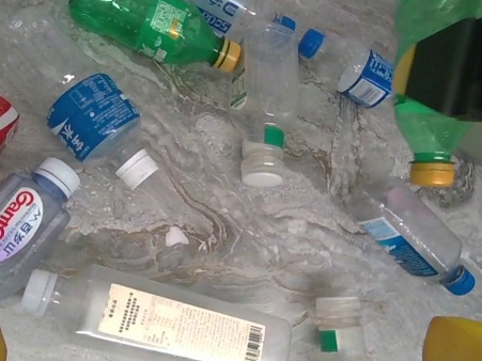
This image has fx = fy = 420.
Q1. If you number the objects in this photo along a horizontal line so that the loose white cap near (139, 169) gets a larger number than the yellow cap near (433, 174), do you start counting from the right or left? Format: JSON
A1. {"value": "right"}

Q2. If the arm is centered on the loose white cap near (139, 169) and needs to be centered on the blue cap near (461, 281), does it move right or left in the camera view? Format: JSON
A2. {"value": "right"}

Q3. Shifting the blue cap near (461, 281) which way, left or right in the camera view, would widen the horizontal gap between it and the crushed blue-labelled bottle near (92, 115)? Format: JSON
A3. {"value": "right"}

